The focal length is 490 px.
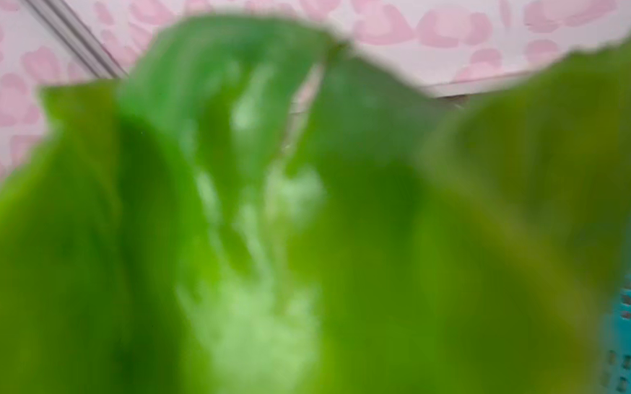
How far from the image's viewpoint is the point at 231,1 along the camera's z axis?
0.602m

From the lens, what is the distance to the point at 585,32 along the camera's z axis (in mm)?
482

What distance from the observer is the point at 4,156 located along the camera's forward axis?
0.675 meters

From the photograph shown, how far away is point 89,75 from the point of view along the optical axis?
0.773 m

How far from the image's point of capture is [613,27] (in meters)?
0.470

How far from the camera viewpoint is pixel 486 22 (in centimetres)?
50.8

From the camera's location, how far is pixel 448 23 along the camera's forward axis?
0.524m
